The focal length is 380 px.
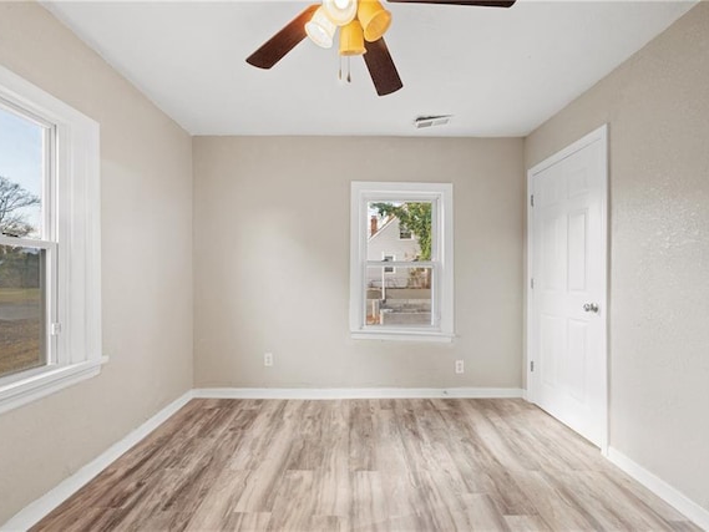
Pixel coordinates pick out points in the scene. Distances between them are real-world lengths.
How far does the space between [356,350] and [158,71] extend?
2730mm

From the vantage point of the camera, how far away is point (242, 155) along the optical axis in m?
3.61

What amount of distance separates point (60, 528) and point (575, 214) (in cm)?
364

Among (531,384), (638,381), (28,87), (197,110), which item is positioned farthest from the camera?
(531,384)

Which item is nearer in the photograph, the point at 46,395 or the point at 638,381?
the point at 46,395

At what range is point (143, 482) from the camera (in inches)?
83.2

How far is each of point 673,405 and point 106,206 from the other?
339 cm

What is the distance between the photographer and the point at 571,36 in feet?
6.95

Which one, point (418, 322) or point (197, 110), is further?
point (418, 322)

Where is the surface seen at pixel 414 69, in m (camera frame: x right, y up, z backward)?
(0.38, 1.25, -2.43)

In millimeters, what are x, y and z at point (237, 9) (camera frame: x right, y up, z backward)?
(-577, 1260, -1843)

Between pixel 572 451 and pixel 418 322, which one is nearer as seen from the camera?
pixel 572 451

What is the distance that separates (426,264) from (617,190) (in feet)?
5.51

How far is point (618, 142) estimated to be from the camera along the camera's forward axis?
96.1 inches

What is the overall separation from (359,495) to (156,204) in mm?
2493

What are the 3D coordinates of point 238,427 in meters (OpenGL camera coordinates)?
(-0.90, -1.25, -2.89)

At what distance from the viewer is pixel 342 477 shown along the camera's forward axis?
2214mm

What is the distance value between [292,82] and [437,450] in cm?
268

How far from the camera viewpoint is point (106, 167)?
231 centimetres

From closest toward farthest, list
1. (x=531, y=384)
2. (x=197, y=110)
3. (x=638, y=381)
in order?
(x=638, y=381) < (x=197, y=110) < (x=531, y=384)

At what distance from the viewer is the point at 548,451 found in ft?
8.51

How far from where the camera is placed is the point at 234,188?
11.9 feet

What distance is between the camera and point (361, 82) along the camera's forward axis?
8.49ft
